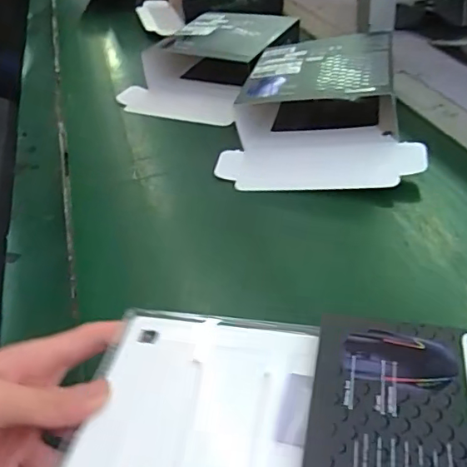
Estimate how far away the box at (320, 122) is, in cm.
57.9
